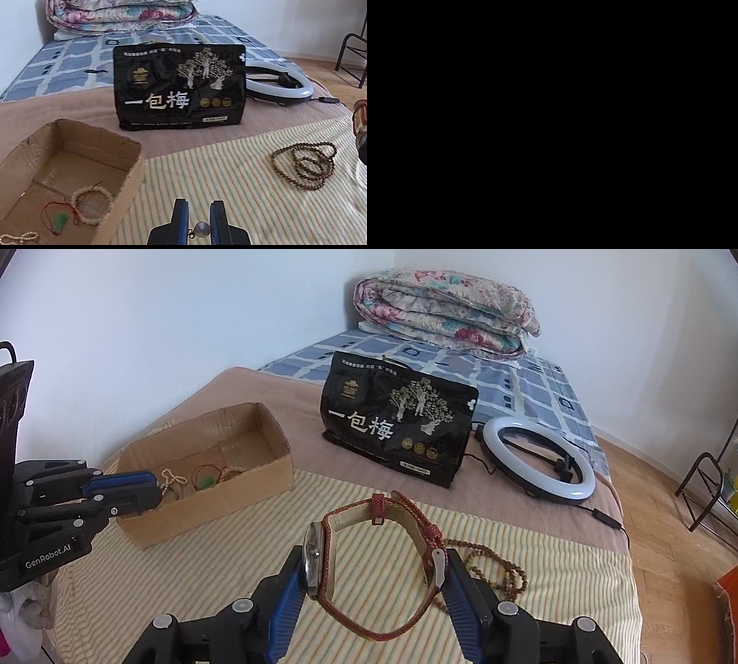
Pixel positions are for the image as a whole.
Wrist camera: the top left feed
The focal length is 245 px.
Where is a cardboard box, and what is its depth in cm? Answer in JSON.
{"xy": [117, 208], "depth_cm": 25.4}
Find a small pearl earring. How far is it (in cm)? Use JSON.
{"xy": [201, 229], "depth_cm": 12.7}
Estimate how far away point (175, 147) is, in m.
0.41
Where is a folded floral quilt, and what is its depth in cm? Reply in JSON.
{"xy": [125, 0], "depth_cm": 93.2}
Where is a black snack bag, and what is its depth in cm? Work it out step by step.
Location: (180, 85)
Opposite edges: (178, 43), (181, 128)
Span in the image = sqrt((181 - 178)^2 + (128 - 43)^2) = 85 px
True span ≈ 15.2 cm
Distance from the camera = focal length * true span / span in the image = 245 * 15.2 / 85 = 43.8 cm
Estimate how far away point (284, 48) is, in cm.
186.1
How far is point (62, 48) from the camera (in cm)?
86.1
